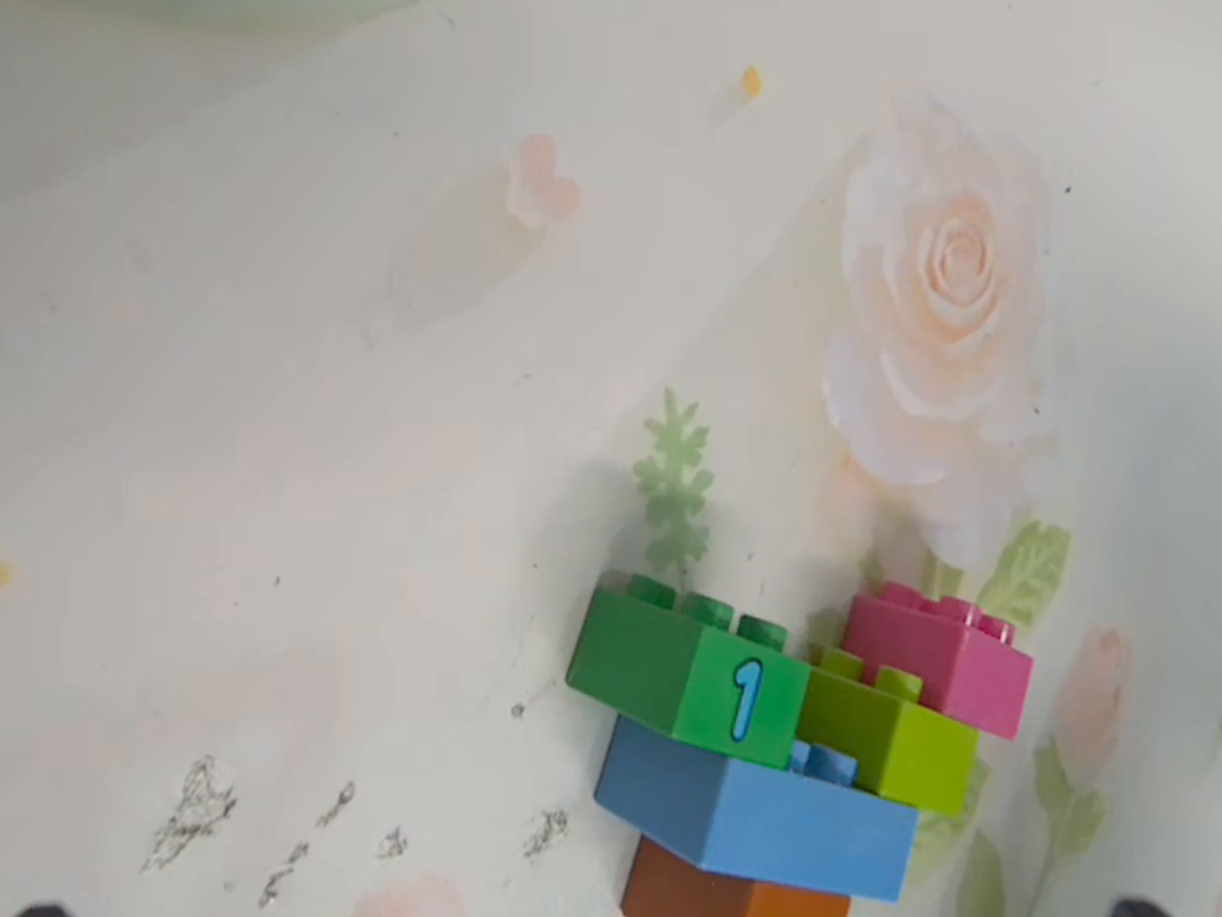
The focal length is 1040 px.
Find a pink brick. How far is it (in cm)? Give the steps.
Location: (937, 656)
Opposite edges: (849, 611), (1028, 691)
Apparent size = √((1028 − 849)² + (691 − 611)²) = 196 px
True size ≈ 4.5 cm
Distance from the camera = focal length × true size ÷ apparent size = 1040 × 4.5 ÷ 196 = 23.9 cm
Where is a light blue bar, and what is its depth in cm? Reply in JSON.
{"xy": [755, 815], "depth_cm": 19.5}
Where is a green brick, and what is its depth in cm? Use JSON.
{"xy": [675, 670], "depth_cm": 18.7}
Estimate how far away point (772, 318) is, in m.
0.238
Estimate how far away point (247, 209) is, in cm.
16.4
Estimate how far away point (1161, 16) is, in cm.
34.3
